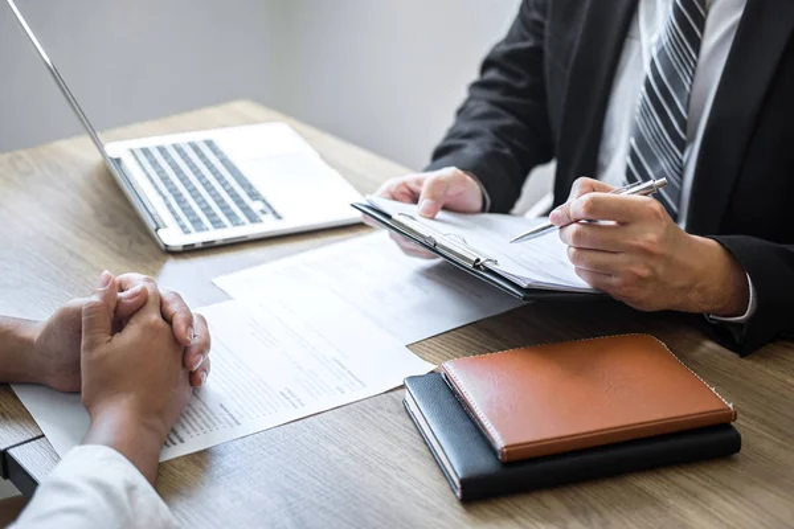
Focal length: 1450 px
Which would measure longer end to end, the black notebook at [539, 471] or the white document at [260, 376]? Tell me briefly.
I think the white document.

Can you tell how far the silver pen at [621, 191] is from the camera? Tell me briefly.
Around 110.0 cm.

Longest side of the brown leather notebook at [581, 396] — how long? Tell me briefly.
My estimate is 18.2 cm.

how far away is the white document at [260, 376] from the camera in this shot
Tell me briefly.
Approximately 103.9 cm.

